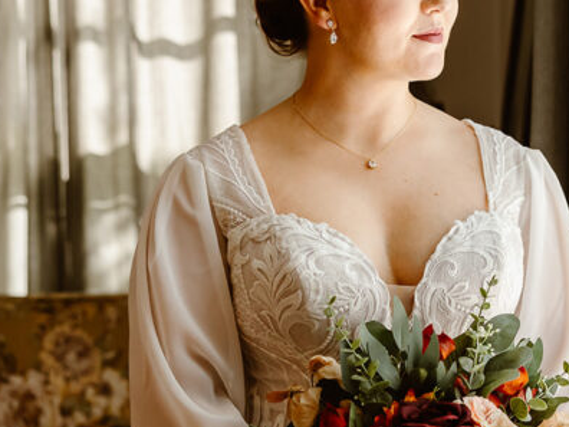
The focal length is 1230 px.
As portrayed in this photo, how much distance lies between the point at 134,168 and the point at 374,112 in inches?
86.1

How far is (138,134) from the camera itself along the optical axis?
12.7ft

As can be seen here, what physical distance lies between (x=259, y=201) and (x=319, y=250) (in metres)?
0.13

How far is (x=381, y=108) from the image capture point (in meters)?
1.76

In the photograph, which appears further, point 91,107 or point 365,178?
point 91,107

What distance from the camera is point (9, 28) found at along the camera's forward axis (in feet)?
12.7

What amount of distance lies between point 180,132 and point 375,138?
2167mm

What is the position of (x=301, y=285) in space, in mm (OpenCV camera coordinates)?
(22, 94, 1615)

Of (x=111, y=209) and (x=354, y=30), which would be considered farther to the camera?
(x=111, y=209)

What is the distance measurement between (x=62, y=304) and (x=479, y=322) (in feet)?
7.43

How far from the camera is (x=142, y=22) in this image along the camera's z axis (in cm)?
386

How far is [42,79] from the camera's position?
3.89 m

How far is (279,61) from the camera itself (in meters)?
3.82

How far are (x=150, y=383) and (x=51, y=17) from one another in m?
2.46

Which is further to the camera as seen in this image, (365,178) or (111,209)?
(111,209)

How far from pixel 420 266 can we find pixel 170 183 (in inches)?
14.4

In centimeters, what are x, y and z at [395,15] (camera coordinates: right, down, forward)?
(15, -26, 165)

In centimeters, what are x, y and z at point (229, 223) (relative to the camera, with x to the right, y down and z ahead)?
(-7, 1, 171)

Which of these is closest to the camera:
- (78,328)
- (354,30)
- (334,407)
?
(334,407)

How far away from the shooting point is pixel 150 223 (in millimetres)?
1735

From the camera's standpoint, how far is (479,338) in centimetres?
143

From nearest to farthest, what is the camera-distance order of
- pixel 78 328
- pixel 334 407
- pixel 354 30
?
pixel 334 407
pixel 354 30
pixel 78 328

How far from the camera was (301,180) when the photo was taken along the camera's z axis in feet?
5.69
